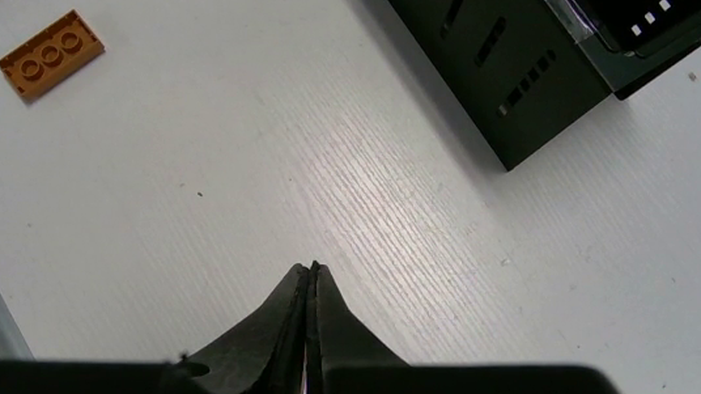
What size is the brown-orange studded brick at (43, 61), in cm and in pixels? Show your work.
Actual span ≈ 6.4 cm
Edge pixels: (10, 84), (89, 30)
Apparent span = √((89 − 10)² + (84 − 30)²) = 96 px
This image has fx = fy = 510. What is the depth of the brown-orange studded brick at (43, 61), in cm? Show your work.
Depth = focal length × actual span ÷ apparent span = 510 × 6.4 ÷ 96 = 34.0 cm
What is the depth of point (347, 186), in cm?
34.4
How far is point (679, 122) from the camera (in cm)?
35.8
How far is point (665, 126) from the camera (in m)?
0.36
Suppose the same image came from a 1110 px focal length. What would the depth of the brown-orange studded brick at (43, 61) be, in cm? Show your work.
Depth = focal length × actual span ÷ apparent span = 1110 × 6.4 ÷ 96 = 74.0 cm
